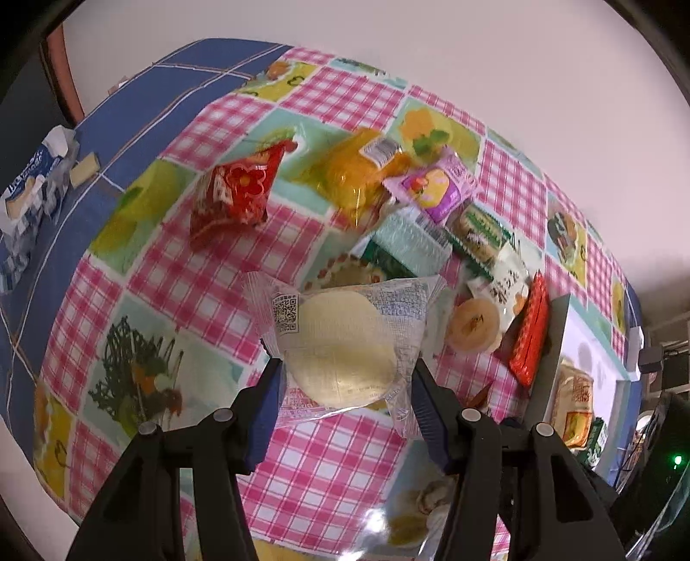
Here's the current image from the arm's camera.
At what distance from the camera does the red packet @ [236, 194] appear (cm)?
Roughly 14.6 cm.
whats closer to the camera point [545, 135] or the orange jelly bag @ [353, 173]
The orange jelly bag @ [353, 173].
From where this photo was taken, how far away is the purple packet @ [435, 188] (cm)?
Roughly 19.5 cm.
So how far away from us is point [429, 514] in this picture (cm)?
Roughly 15.3 cm.
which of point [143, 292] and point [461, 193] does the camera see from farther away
Point [461, 193].
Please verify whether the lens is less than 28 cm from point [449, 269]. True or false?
True.
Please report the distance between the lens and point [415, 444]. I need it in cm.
Roughly 16.9 cm.
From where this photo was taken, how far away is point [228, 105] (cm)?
Roughly 21.9 cm.
